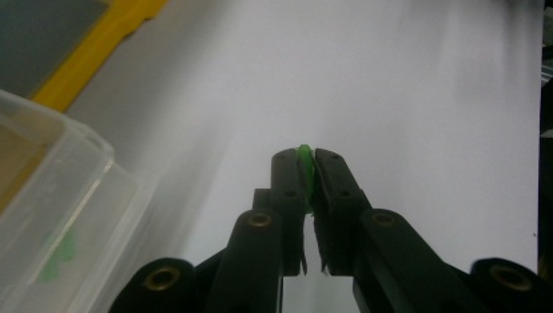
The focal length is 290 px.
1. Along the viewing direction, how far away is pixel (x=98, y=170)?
0.109 meters.
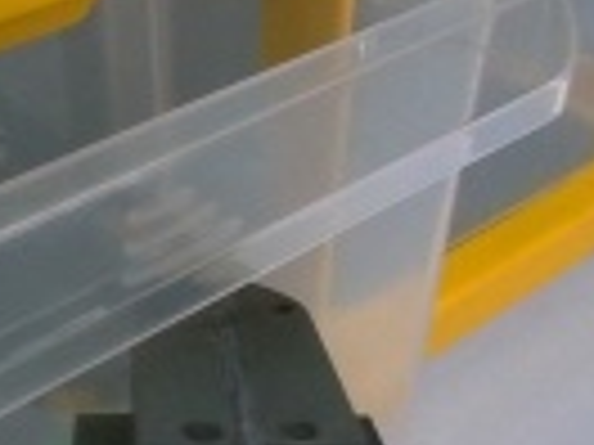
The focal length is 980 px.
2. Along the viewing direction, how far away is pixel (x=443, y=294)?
0.198 meters.
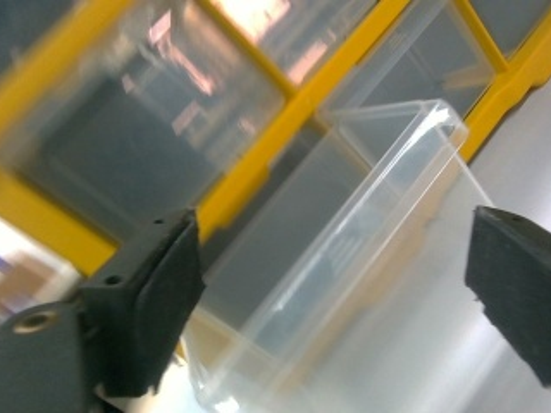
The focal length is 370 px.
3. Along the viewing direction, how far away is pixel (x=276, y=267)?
0.213 meters.
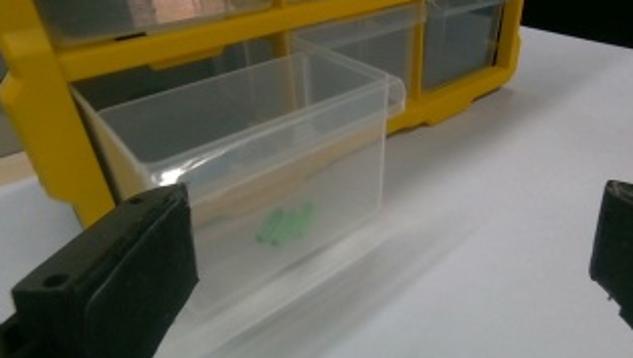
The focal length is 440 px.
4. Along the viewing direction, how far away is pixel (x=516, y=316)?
0.206 meters.
